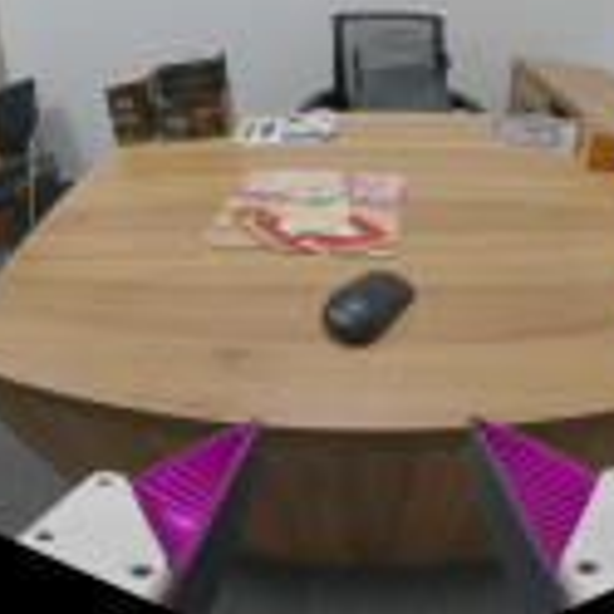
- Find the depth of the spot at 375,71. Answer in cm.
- 130.8 cm
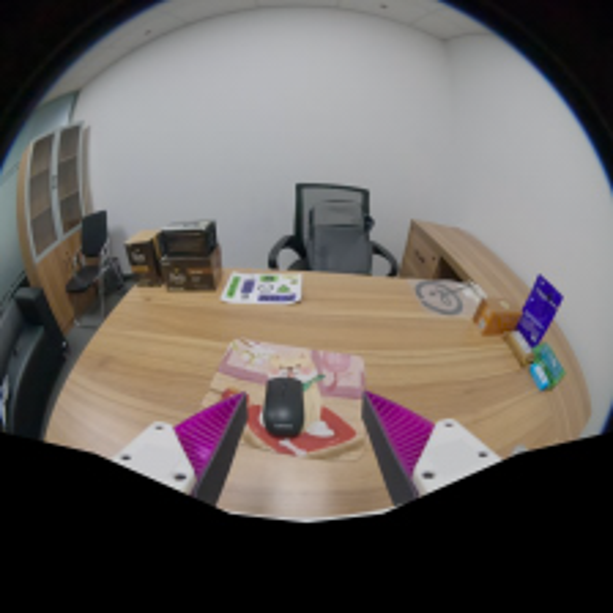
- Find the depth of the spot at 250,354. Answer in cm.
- 43.1 cm
